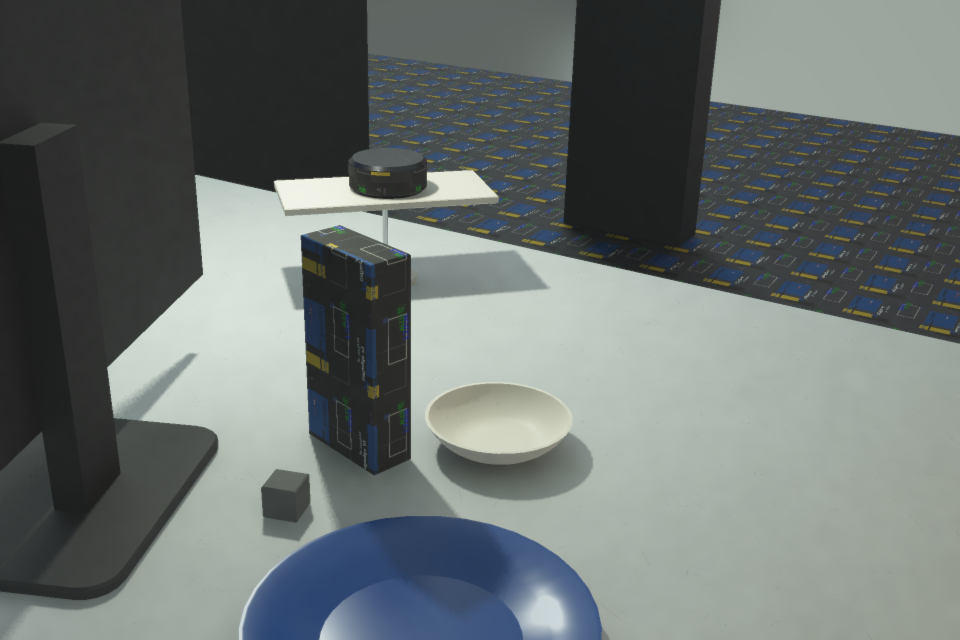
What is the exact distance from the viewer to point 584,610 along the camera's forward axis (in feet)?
2.236

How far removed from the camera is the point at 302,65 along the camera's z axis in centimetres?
305.7

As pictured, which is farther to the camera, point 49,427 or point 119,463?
point 119,463

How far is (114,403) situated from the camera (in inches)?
37.41

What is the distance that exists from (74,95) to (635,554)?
20.19 inches

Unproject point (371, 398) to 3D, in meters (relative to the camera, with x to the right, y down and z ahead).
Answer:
(-0.083, 0.060, 0.826)

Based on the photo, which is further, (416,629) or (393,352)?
(393,352)

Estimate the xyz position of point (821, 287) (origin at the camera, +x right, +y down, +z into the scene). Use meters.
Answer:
(0.917, -0.087, 2.909)

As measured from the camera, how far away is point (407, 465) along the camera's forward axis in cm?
86.8

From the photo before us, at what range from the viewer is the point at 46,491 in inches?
31.62

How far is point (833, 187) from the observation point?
3779 millimetres

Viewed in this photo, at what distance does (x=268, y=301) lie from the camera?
45.95 inches

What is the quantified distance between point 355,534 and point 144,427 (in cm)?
24.6

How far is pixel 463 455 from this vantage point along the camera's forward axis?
85.3cm

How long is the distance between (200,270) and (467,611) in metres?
0.479

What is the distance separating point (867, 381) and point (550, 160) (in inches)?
120.09

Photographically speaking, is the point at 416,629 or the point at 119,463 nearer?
the point at 416,629
